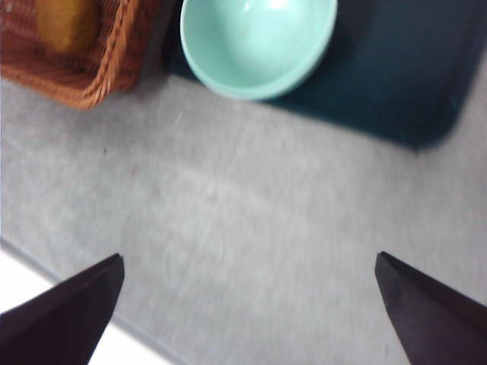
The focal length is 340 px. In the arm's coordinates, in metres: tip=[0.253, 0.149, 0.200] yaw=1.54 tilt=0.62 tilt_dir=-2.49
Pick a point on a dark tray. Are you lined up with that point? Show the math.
Dark tray: pixel (394, 74)
Going straight down, the gripper lands at: (336, 238)
Gap right in the picture: about 0.046 m
Gap up in the picture: about 0.127 m
Picture right, in the arm's axes = (cos(yaw), sin(yaw)) = (cos(1.54), sin(1.54)) = (0.031, 1.000)
Picture up, in the arm's axes = (-sin(yaw), cos(yaw)) = (-1.000, 0.031)
Move = gap right * picture right + gap up * picture up = 0.046 * (0.031, 1.000) + 0.127 * (-1.000, 0.031) = (-0.126, 0.050) m
Goal = tip + move = (0.253, 0.149) + (-0.126, 0.050) = (0.127, 0.199) m
Distance to move = sqrt((-0.126)^2 + 0.050^2) = 0.136 m
Lined up (within 0.02 m)? 0.136 >= 0.02, so no
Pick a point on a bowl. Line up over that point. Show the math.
Bowl: pixel (253, 49)
Going straight down, the gripper lands at: (336, 238)
Gap right in the picture: about -0.067 m
Gap up in the picture: about 0.163 m
Picture right, in the arm's axes = (cos(yaw), sin(yaw)) = (cos(1.54), sin(1.54)) = (0.031, 1.000)
Picture up, in the arm's axes = (-sin(yaw), cos(yaw)) = (-1.000, 0.031)
Move = gap right * picture right + gap up * picture up = -0.067 * (0.031, 1.000) + 0.163 * (-1.000, 0.031) = (-0.165, -0.062) m
Goal = tip + move = (0.253, 0.149) + (-0.165, -0.062) = (0.088, 0.087) m
Distance to move = sqrt((-0.165)^2 + (-0.062)^2) = 0.176 m
Lined up before moving (within 0.02 m)? 0.176 >= 0.02, so no
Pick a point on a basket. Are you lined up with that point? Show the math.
Basket: pixel (80, 80)
Going straight down, the gripper lands at: (336, 238)
Gap right in the picture: about -0.235 m
Gap up in the picture: about 0.146 m
Picture right, in the arm's axes = (cos(yaw), sin(yaw)) = (cos(1.54), sin(1.54)) = (0.031, 1.000)
Picture up, in the arm's axes = (-sin(yaw), cos(yaw)) = (-1.000, 0.031)
Move = gap right * picture right + gap up * picture up = -0.235 * (0.031, 1.000) + 0.146 * (-1.000, 0.031) = (-0.153, -0.230) m
Goal = tip + move = (0.253, 0.149) + (-0.153, -0.230) = (0.100, -0.081) m
Distance to move = sqrt((-0.153)^2 + (-0.230)^2) = 0.276 m
Lined up (within 0.02 m)? 0.276 >= 0.02, so no
